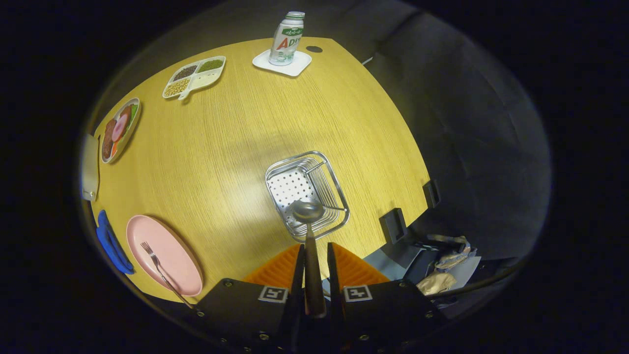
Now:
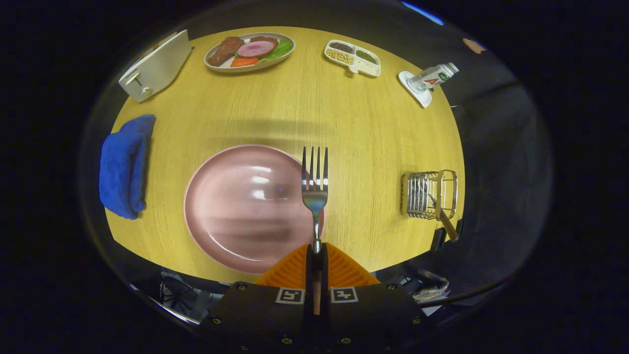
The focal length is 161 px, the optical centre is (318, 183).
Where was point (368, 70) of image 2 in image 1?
[206, 81]
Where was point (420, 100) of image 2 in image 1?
[288, 71]
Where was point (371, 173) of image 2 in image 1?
[223, 199]
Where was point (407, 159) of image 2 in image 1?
[270, 154]
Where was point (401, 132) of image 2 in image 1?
[254, 128]
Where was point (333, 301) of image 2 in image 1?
on the gripper
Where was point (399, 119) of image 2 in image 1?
[249, 112]
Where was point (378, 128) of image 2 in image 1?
[217, 142]
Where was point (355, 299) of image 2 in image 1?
on the gripper
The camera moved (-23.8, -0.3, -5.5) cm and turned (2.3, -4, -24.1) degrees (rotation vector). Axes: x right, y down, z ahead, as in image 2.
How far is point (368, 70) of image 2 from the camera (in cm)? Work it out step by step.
In image 1: (206, 81)
Lens distortion: too large to triangulate
Depth ≈ 29.6 cm
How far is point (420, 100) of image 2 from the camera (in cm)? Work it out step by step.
In image 1: (288, 71)
Lens distortion: too large to triangulate
Depth ≈ 36.0 cm
